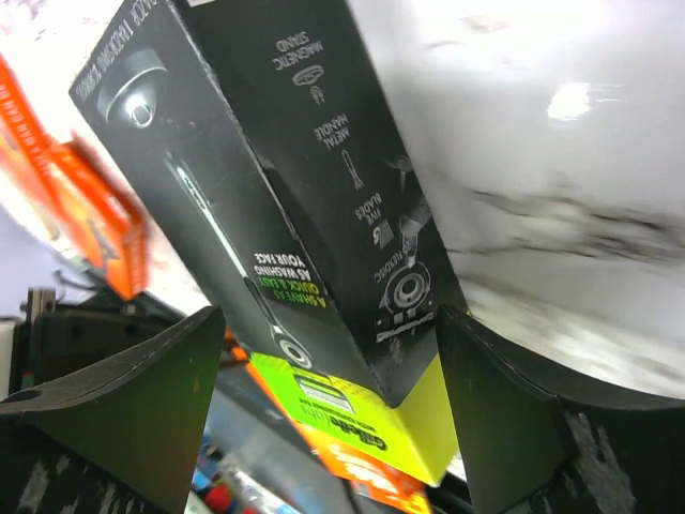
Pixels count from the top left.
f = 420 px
1. Suppose a tracker confused the two and placed the black Gillette razor pack near 241,115 at the orange pack near 103,224's location. In the image, is its error toward the right or left?
1: right
2: left
2
2. From the camera's view, the space between the black Gillette razor pack near 241,115 and the orange pack near 103,224 lies on which side of the orange pack near 103,224, right or left?
1: right
2: left
1
3. Would a stick that only spans the distance from the camera to the black Gillette razor pack near 241,115 be long enough to touch the orange pack near 103,224 from the camera?
1: no
2: yes
1
